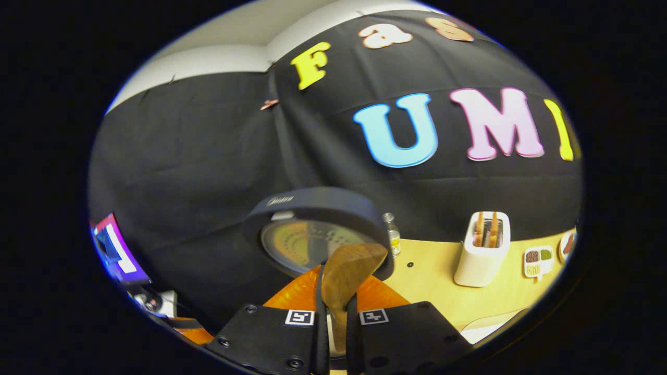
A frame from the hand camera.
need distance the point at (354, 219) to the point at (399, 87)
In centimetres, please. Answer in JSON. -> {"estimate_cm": 65}
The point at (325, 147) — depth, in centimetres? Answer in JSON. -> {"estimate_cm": 77}
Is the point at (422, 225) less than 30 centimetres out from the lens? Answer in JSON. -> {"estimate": false}
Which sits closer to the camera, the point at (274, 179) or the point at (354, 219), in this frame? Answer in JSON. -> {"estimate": "point at (354, 219)"}
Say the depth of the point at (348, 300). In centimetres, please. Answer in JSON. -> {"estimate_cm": 8}
